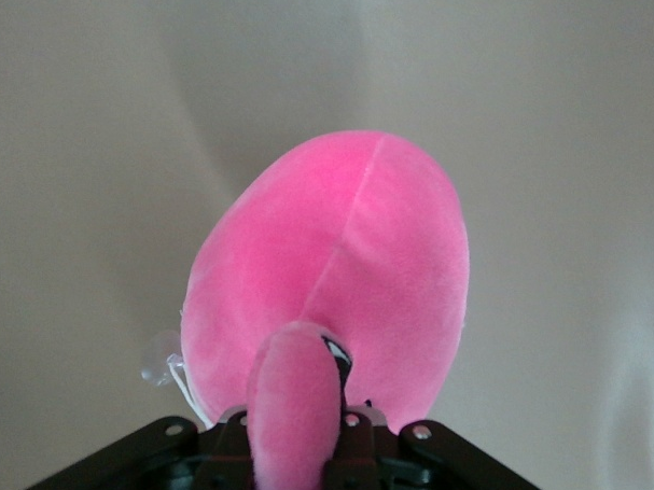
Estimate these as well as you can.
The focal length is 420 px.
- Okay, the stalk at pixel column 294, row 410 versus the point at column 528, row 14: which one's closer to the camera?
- the stalk at pixel column 294, row 410
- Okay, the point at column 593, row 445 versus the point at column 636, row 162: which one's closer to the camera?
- the point at column 636, row 162
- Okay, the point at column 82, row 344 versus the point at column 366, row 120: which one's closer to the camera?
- the point at column 366, row 120
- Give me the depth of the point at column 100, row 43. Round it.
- 0.35 meters
